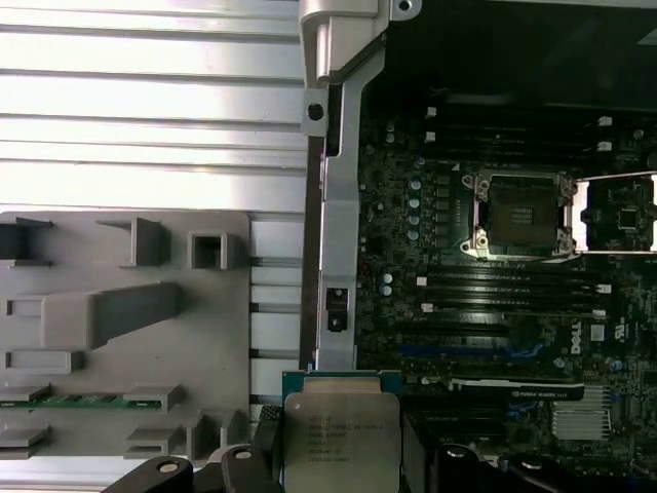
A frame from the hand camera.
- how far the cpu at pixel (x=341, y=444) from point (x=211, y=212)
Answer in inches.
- 10.0 inches
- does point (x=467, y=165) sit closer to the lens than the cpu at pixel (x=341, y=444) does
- no
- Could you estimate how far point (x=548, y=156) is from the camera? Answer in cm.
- 33.8 centimetres
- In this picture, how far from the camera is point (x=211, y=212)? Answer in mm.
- 349 millimetres
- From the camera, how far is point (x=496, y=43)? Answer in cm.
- 24.8 centimetres
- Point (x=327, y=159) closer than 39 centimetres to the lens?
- yes
